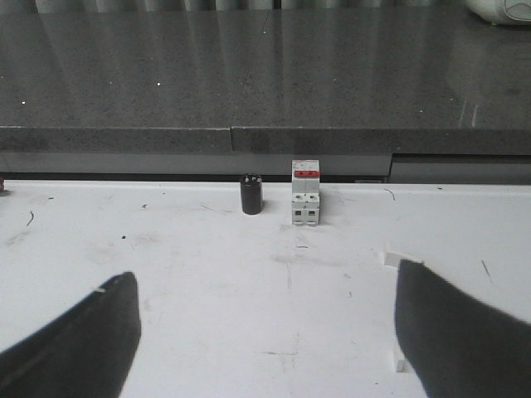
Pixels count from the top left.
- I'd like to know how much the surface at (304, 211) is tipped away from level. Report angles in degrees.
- 90°
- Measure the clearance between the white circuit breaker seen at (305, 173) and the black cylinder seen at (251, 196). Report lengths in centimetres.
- 4.3 cm
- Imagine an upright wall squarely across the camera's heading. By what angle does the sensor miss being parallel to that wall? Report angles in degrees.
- 39°
